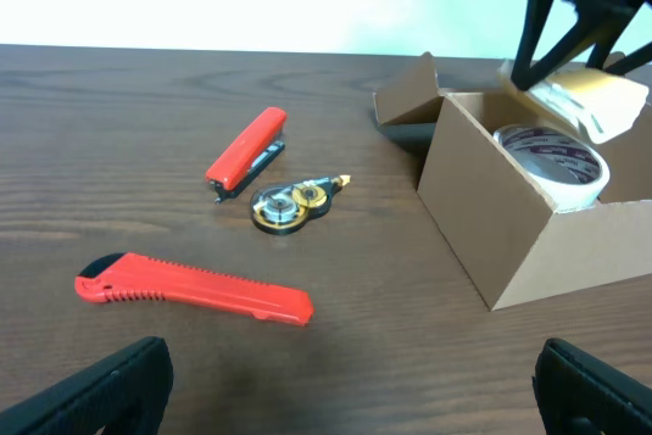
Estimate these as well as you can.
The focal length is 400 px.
Would a move to the left bring the gripper in line with the box at column 535, row 251?

no

How far forward of the tool tip is the box at column 535, row 251, along the tool axis? Tell me briefly.

135 mm.

